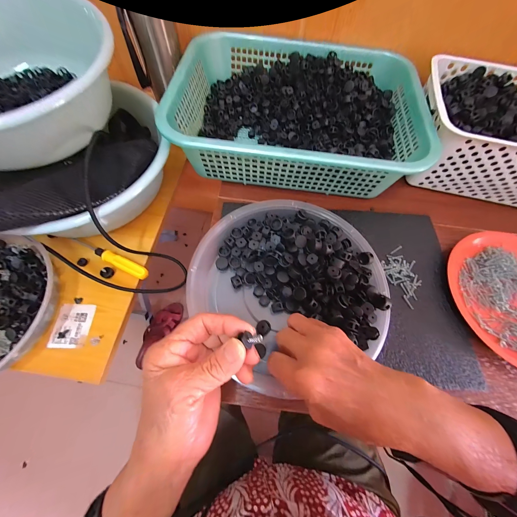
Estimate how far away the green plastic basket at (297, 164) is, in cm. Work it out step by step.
Edge pixels: (156, 106), (440, 142)
Actual size ≈ 49.4 cm
Size in pixels = √((440 − 156)² + (142 − 106)²) = 286 px
Focal length ≈ 220 px
Distance = focal length × actual size / size in pixels = 220 × 49.4 / 286 = 38.0 cm
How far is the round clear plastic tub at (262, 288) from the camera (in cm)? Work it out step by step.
Edge pixels: (185, 297), (389, 297)
Actual size ≈ 26.0 cm
Size in pixels = 389 − 185 = 204 px
Distance = focal length × actual size / size in pixels = 220 × 26.0 / 204 = 28.0 cm
